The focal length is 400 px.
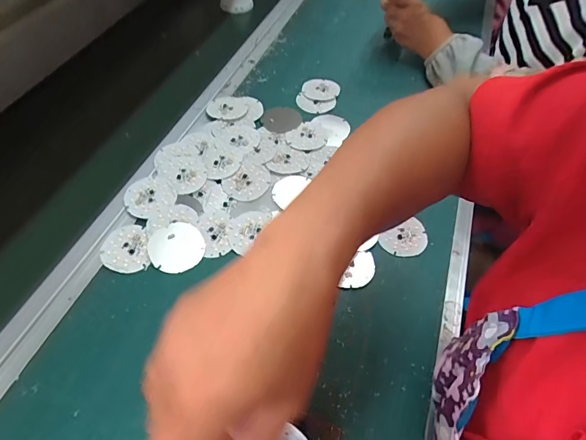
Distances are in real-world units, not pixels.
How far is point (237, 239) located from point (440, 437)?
0.912 feet

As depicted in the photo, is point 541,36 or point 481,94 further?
point 541,36

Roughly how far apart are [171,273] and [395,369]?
25.4 centimetres

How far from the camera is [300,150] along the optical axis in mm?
561

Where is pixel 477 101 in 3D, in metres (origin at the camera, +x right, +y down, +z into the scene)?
(0.113, -0.072, 0.242)

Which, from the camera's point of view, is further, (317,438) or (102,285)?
(102,285)

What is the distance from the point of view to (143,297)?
41.6cm

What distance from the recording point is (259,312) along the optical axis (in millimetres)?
166

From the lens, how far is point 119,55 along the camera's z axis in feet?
2.570

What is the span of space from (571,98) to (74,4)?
756 millimetres

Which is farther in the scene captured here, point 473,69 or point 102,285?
point 473,69

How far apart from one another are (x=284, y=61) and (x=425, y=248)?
0.434 meters

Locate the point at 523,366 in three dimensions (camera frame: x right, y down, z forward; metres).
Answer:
(0.132, 0.084, 0.227)

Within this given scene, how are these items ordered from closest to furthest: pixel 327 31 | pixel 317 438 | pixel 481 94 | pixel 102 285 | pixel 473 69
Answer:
pixel 481 94
pixel 317 438
pixel 102 285
pixel 473 69
pixel 327 31

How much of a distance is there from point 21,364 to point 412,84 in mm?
635

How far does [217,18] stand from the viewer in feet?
2.852

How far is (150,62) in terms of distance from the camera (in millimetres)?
793

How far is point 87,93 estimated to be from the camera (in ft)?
2.730

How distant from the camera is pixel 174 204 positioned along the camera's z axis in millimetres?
482

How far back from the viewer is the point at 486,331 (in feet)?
0.866

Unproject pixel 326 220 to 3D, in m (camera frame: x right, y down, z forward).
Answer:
(0.016, 0.000, 0.189)

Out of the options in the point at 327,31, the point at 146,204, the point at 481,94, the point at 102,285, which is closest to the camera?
the point at 481,94

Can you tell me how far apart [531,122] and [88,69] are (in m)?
0.832
